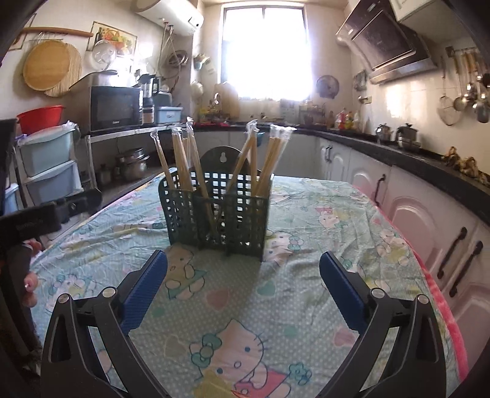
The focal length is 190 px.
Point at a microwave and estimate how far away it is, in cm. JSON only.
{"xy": [101, 109], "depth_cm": 70.3}
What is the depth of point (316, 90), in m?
1.832
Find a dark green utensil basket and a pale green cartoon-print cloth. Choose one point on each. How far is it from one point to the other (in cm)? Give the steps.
Dark green utensil basket: at (240, 231), depth ≈ 28.3 cm
Pale green cartoon-print cloth: at (239, 324), depth ≈ 18.2 cm
Offset across the image ≈ 9.4 cm
Depth offset = 28.3 - 18.2 = 10.1 cm
Total distance = sqrt(offset across the image^2 + depth offset^2) = sqrt(9.4^2 + 10.1^2) = 13.8 cm
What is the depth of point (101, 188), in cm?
97.7
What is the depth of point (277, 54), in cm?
180.6
